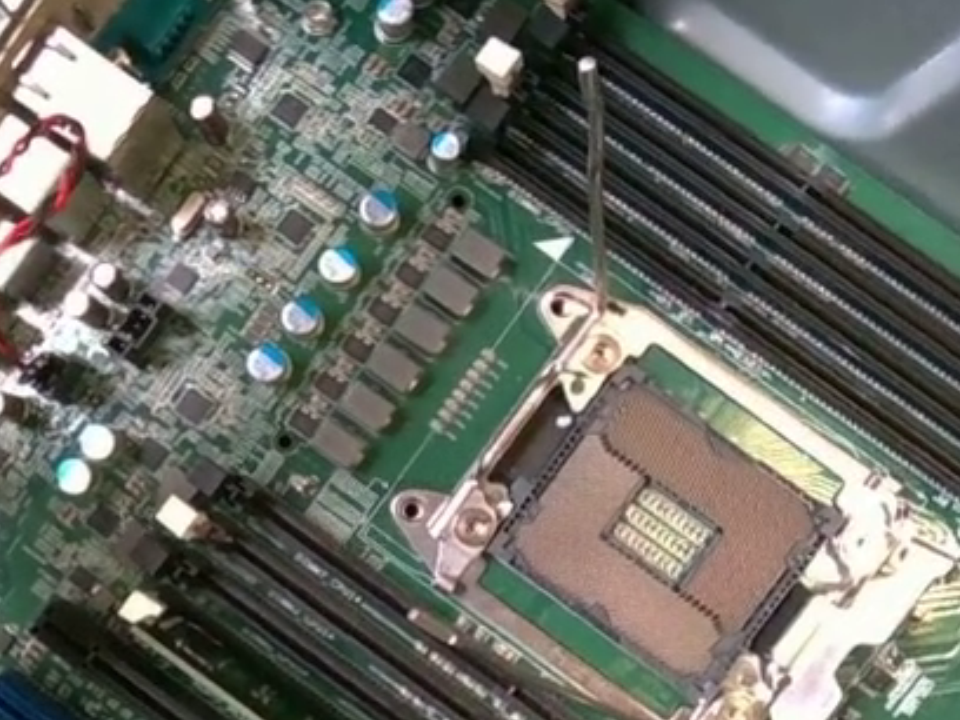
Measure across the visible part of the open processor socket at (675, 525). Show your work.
Actual size ~ 7.8 cm
Endpoints: (560, 680), (773, 396)
Size in the image = sqrt((773 - 560)**2 + (680 - 396)**2) = 355 px
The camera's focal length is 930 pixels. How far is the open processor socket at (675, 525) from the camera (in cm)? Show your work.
Distance from the camera = focal length * actual size / size in the image = 930 * 7.8 / 355 = 20.4 cm
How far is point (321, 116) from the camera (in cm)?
20.9
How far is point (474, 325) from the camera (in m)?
0.21
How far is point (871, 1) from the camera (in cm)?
16.6
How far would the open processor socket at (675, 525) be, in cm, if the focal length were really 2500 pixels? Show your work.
Distance from the camera = focal length * actual size / size in the image = 2500 * 7.8 / 355 = 54.9 cm
